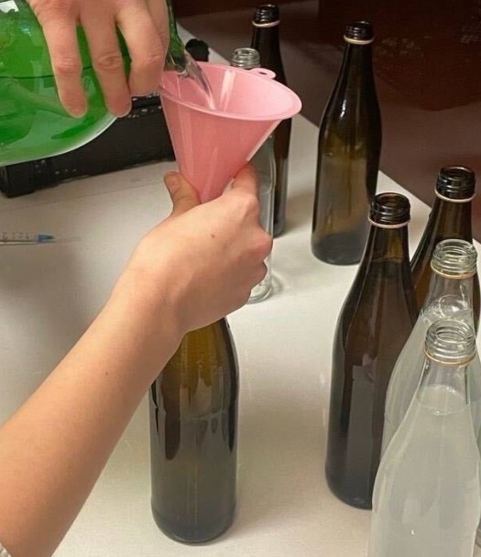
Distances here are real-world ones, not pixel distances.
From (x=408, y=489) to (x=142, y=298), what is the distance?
206 mm

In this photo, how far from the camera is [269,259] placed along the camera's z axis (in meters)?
1.09

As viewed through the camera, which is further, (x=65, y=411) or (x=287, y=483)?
(x=287, y=483)

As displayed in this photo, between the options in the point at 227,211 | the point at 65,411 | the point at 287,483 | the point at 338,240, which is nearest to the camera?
the point at 65,411

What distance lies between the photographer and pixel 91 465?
53cm

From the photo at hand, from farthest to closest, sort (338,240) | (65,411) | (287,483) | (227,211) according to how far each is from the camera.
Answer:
(338,240) > (287,483) > (227,211) > (65,411)

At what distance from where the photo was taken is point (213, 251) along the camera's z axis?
63 cm

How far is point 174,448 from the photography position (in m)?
0.72

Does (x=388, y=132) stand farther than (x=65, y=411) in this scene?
Yes

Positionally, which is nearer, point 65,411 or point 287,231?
point 65,411

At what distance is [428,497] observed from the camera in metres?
0.58

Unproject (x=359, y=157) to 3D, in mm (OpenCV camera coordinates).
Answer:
(139, -142, 1093)

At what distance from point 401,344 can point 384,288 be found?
1.9 inches

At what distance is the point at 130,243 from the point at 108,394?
0.57m

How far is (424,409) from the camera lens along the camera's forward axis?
1.85ft

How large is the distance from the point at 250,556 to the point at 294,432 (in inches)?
5.9

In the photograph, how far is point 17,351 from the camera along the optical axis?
0.92m

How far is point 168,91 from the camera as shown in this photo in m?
0.65

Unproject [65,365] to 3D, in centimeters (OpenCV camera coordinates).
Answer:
(-10, 5, 55)

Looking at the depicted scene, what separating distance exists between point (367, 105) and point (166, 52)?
1.62ft

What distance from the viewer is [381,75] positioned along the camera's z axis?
47.4 inches

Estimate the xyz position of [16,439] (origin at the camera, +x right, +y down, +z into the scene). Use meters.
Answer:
(-0.12, 0.09, 0.51)

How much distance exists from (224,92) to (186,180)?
0.24 ft
